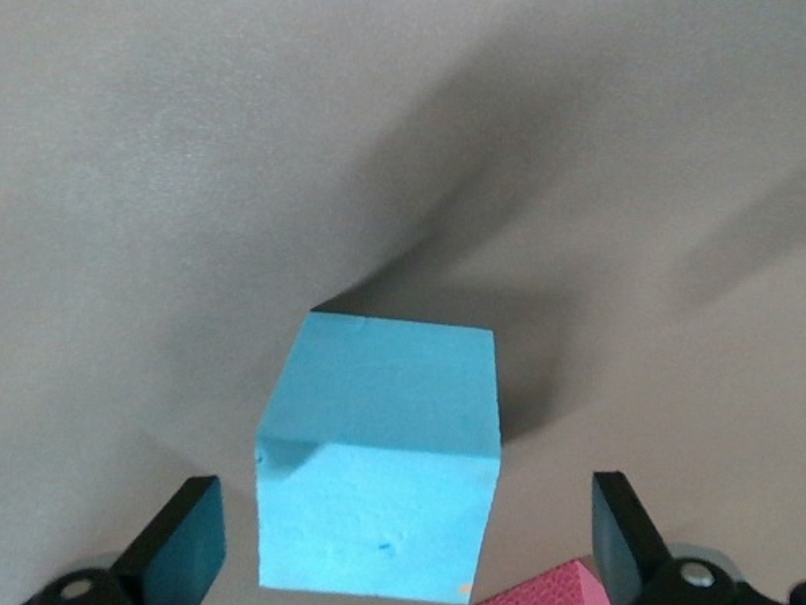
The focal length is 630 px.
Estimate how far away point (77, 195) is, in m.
0.19
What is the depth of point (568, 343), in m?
0.21
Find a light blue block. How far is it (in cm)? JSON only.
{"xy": [377, 437], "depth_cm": 16.0}
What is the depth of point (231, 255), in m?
0.20
